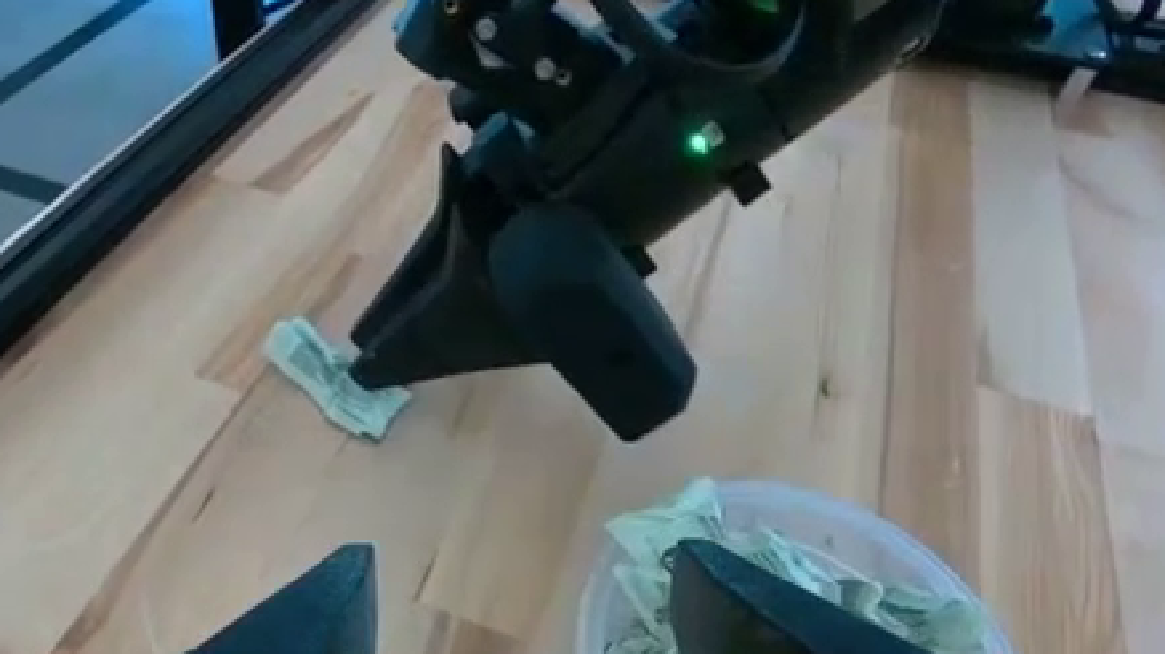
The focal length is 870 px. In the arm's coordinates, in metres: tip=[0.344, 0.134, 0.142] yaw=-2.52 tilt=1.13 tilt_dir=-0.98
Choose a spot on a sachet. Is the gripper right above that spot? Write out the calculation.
Sachet: pixel (317, 370)
Spot straight below the gripper: below the image
Offset right in the image: about -0.055 m
Offset up in the image: about 0.177 m
Image right, in the arm's axes = (cos(yaw), sin(yaw)) = (cos(-2.52), sin(-2.52)) = (-0.813, -0.582)
Image up, in the arm's axes = (-sin(yaw), cos(yaw)) = (0.582, -0.813)
Move = offset right * image right + offset up * image up = -0.055 * (-0.813, -0.582) + 0.177 * (0.582, -0.813) = (0.148, -0.112) m
New position = tip + move = (0.344, 0.134) + (0.148, -0.112) = (0.492, 0.022) m
Distance to move = sqrt(0.148^2 + (-0.112)^2) = 0.186 m
Lined up (within 0.02 m)? 0.186 >= 0.02, so no
